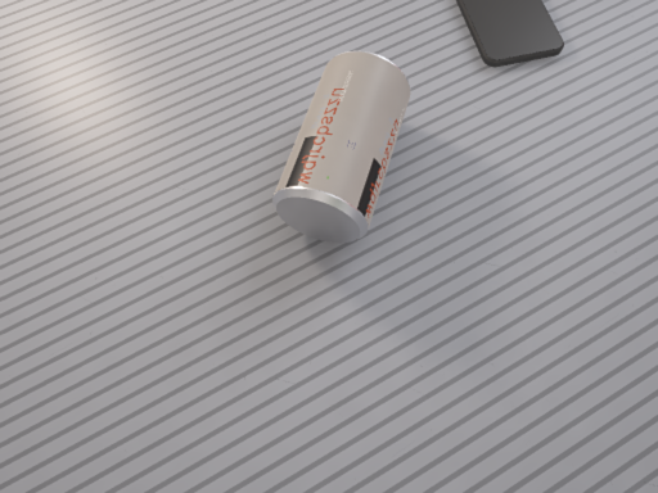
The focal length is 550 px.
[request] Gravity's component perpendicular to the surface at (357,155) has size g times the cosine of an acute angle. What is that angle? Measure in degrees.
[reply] 28 degrees
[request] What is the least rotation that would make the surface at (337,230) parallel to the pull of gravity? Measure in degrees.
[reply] 0 degrees
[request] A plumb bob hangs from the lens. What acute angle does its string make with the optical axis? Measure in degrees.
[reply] 24 degrees
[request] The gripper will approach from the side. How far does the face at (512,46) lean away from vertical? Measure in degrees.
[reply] 90 degrees
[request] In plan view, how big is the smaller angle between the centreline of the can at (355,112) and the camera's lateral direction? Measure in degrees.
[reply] 73 degrees
